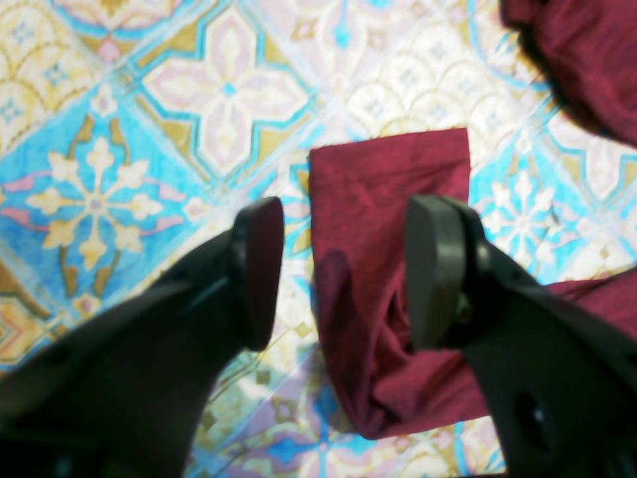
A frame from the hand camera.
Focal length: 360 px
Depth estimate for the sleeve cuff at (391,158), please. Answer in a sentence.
It's 21.2 cm away.
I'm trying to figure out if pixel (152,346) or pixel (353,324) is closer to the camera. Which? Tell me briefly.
Closer: pixel (152,346)
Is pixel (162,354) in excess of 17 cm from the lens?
no
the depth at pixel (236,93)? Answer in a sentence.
It's 20.7 cm away.
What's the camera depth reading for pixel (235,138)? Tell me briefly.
20.5 cm or so.
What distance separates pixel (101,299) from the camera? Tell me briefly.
Close to 19.4 cm.
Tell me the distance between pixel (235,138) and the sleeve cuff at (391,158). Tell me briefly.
Looks like 9.0 cm.
